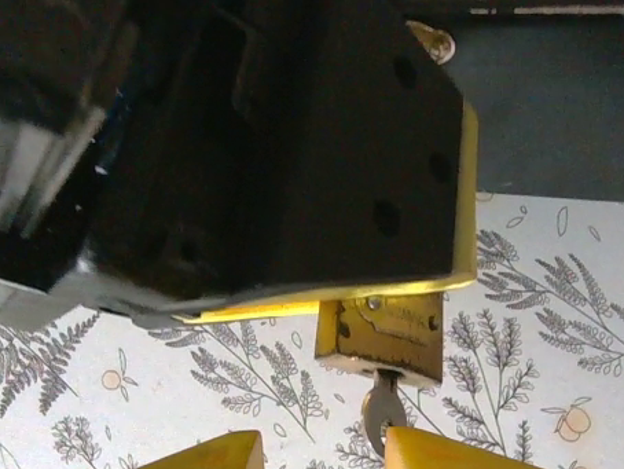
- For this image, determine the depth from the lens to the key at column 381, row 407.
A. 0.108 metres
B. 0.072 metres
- A. 0.108 metres
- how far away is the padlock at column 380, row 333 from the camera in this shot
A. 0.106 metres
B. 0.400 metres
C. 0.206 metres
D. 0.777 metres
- A. 0.106 metres
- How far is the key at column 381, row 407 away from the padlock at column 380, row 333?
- 0.016 metres.
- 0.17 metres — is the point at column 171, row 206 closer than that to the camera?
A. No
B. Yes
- B. Yes
